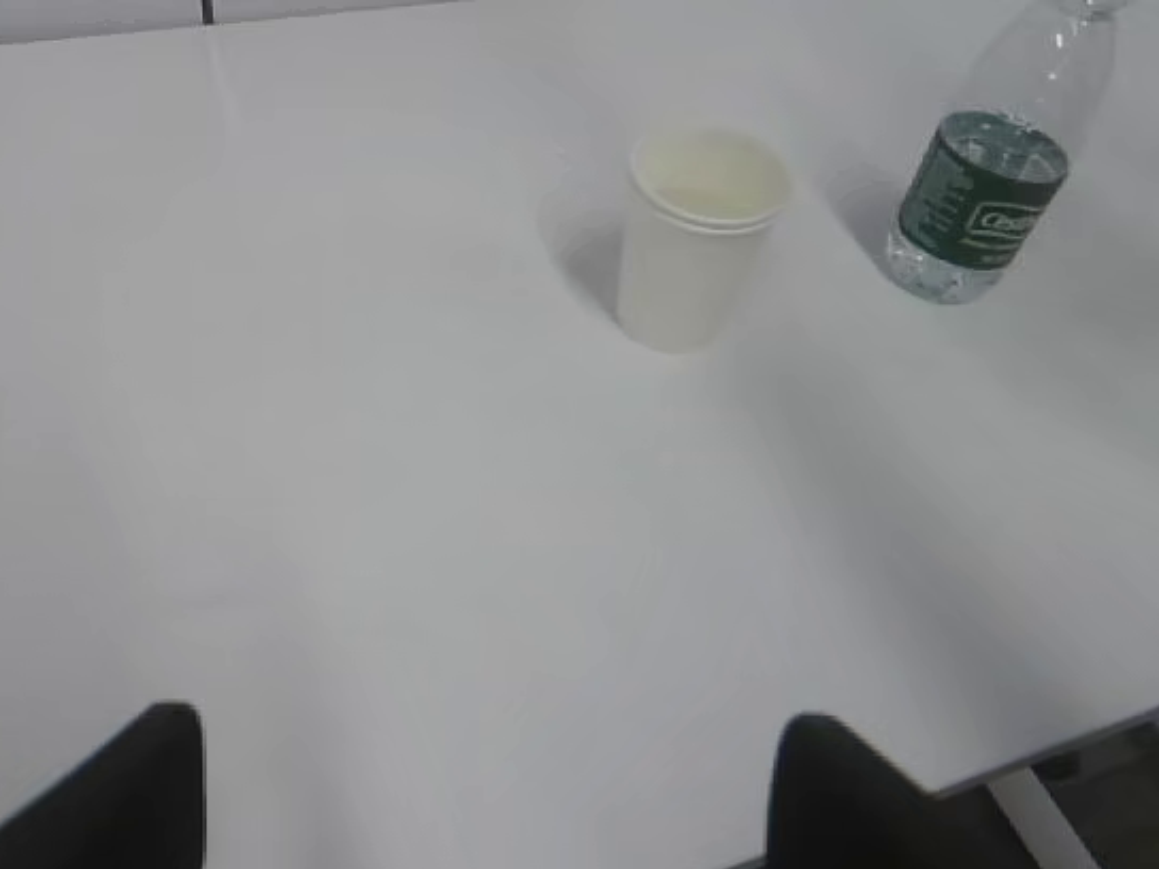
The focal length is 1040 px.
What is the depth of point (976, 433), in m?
0.466
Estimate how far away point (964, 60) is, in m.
0.667
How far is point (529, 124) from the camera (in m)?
0.593
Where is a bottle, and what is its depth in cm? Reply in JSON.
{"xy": [1013, 133], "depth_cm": 45.1}
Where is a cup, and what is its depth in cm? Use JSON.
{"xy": [708, 190], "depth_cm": 45.3}
